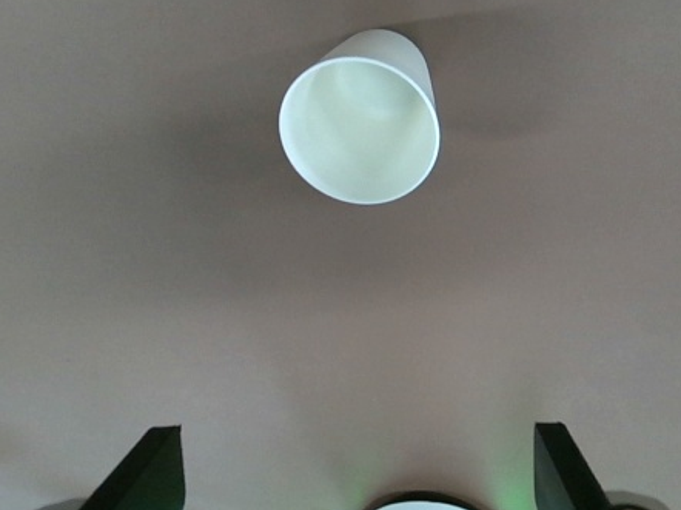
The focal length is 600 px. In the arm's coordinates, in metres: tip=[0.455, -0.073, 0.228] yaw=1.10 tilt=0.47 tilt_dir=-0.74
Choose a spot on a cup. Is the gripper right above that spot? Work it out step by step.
Cup: at (358, 122)
Spot straight below the gripper: (415, 160)
Offset right in the image ≈ -0.038 m
Offset up in the image ≈ -0.003 m
Image right, in the arm's axes = (cos(yaw), sin(yaw)) = (cos(1.10), sin(1.10)) = (0.454, 0.891)
Image up, in the arm's axes = (-sin(yaw), cos(yaw)) = (-0.891, 0.454)
Move = offset right × image right + offset up × image up = -0.038 × (0.454, 0.891) + (-0.003) × (-0.891, 0.454) = (-0.015, -0.035) m
Target = tip + move = (0.455, -0.073) + (-0.015, -0.035) = (0.440, -0.108) m
Distance to move = √((-0.015)² + (-0.035)²) = 0.038 m
Lined up (within 0.02 m)? 0.038 ≥ 0.02, so no
